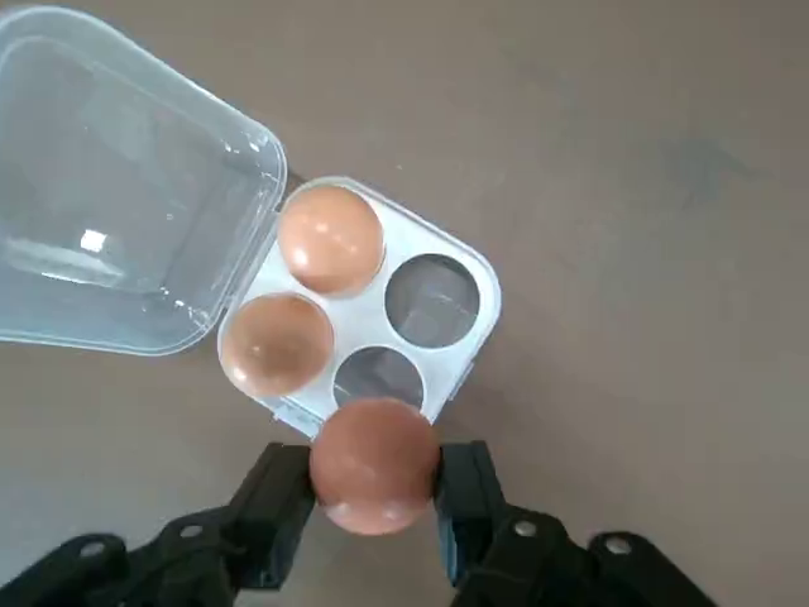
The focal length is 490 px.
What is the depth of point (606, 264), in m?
0.232
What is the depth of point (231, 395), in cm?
25.0
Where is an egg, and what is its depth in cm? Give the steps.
Pixel: (374, 464)
Opposite edges: (374, 398), (374, 535)
Size in the image = 535 - 398 = 137 px
Real size ≈ 3.4 cm
Distance = focal length · real size / size in the image = 490 · 3.4 / 137 = 12.2 cm
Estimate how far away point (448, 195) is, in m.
0.235
